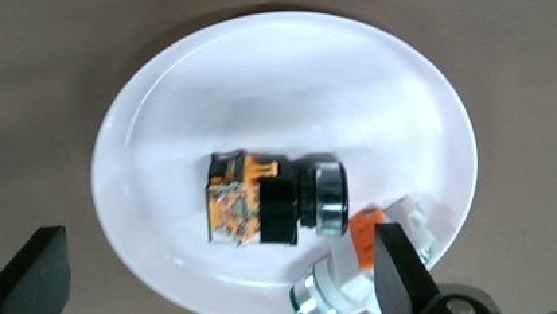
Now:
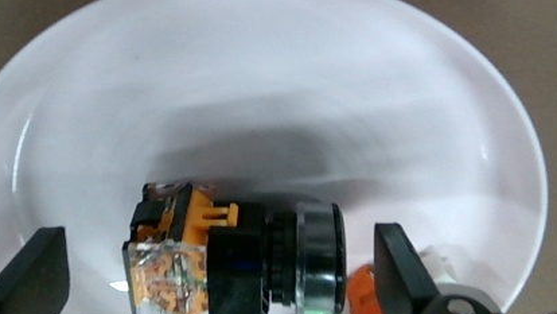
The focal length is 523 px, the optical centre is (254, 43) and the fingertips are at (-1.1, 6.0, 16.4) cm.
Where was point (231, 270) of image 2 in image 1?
[275, 203]
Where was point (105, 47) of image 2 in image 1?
[190, 62]
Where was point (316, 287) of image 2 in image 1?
[330, 214]
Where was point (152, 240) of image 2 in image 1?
[223, 184]
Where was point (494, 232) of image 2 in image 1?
[448, 182]
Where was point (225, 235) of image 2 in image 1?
[270, 181]
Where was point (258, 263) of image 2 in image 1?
[292, 199]
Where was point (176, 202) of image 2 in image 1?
[235, 163]
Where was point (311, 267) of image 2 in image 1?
[326, 201]
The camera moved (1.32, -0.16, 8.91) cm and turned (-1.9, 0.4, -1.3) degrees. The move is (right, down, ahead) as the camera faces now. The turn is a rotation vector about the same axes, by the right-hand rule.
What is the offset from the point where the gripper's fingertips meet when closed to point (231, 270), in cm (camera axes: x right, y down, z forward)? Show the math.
Same point in image 1: (275, 203)
Lens distortion: small
Corrected for the turn = (275, 203) rotated by (1.9, -0.4, 1.3) degrees = (268, 185)
Disparity in y = 185 - 270 = -85 px
Pixels from centre = 185 - 43 = 142 px
Depth = (focal length * move down - pixels from centre * move ahead) / disparity = (523 * (-0.16) - 142 * 8.91) / (-85) = (-83.68 - 1265.22) / (-85) = -1348.9 / (-85) = 15.9 cm
Right of the camera = (x - centre x) * depth / focal length = (231 - 254) * 15.9 / 523 = -0.7 cm
Down from the camera = (y - centre y) * depth / focal length = (270 - 43) * 15.9 / 523 = 6.9 cm
From the fingertips = (right, down, depth) - fingertips = (-0.7, 6.9, 15.9) - (-1.1, 6.0, 16.4) = (0.4, 0.9, -0.5) cm
Between the fingers? yes
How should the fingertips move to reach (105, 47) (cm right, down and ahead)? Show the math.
Same point in image 1: (190, 62)
Lens distortion: small
Corrected for the turn = (190, 62) rotated by (1.9, -0.4, 1.3) degrees = (186, 43)
Disparity in x = 186 - 105 = 81 px
Pixels from centre = 186 - 254 = -68 px
Depth = (focal length * move right - pixels from centre * move ahead) / disparity = (523 * 1.32 - (-68) * 8.91) / 81 = (690.36 - (-605.88)) / 81 = 1296.24 / 81 = 16.0 cm
Right of the camera = (x - centre x) * depth / focal length = (105 - 254) * 16.0 / 523 = -4.6 cm
Down from the camera = (y - centre y) * depth / focal length = (47 - 43) * 16.0 / 523 = 0.1 cm
From the fingertips = (right, down, depth) - fingertips = (-4.6, 0.1, 16.0) - (-1.1, 6.0, 16.4) = (-3.5, -5.9, -0.4) cm
Between the fingers? no
